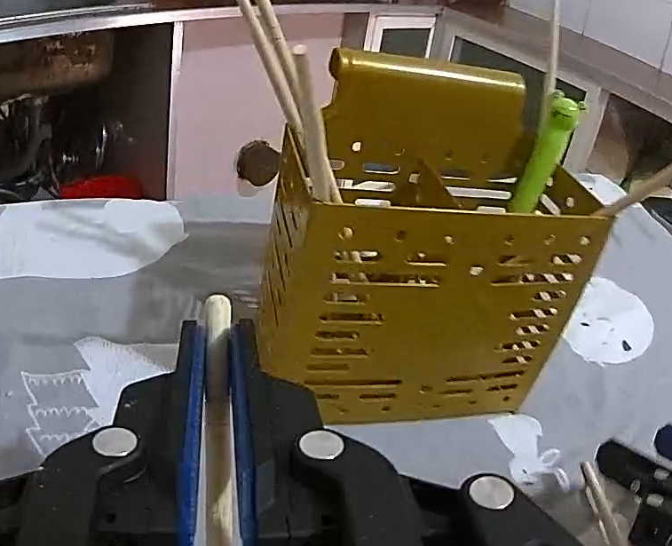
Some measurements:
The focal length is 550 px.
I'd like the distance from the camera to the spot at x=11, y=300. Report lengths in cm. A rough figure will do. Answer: 28
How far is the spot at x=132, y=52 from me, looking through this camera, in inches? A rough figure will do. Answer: 41
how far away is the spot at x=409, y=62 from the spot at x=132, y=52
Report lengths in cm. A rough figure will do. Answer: 100
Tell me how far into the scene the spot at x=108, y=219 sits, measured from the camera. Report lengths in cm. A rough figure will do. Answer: 36
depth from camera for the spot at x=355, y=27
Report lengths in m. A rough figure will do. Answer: 1.35
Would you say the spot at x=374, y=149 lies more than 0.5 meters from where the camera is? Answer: nope
